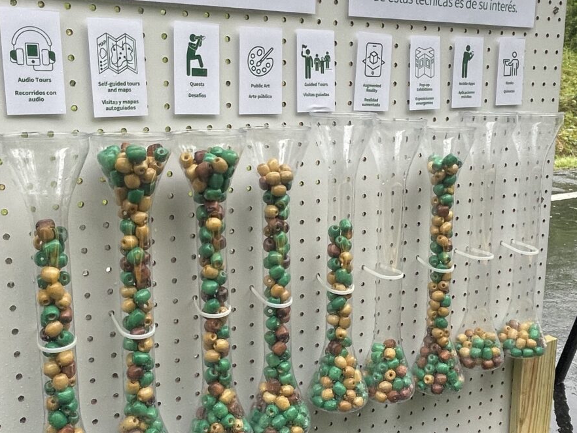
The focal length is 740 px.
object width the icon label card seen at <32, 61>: 0.066 meters
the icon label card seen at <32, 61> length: 0.115 meters
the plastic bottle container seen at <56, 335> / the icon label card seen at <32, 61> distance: 0.301 meters
